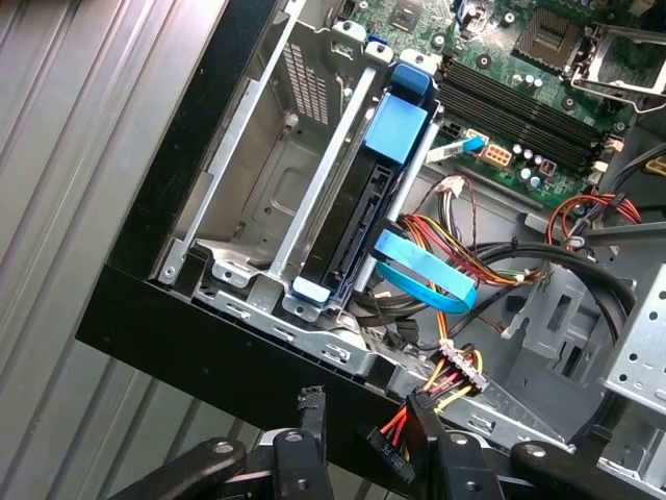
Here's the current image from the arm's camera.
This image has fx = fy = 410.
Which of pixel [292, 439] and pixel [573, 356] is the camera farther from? Pixel [573, 356]
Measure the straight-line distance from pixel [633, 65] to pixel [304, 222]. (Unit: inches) Approximately 12.1 inches
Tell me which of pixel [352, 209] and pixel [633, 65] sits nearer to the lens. Pixel [352, 209]
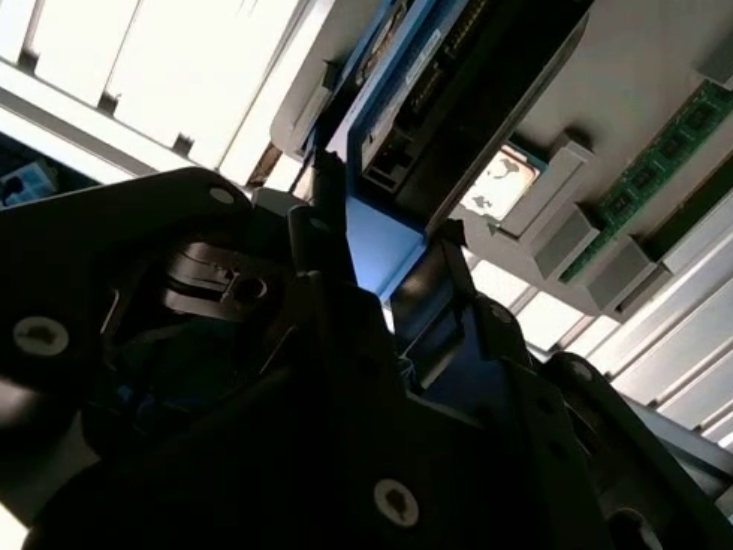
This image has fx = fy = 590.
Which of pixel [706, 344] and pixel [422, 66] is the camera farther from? Pixel [706, 344]
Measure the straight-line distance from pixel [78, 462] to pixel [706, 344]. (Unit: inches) Approximately 14.4 inches
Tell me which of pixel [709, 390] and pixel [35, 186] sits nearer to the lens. Pixel [709, 390]
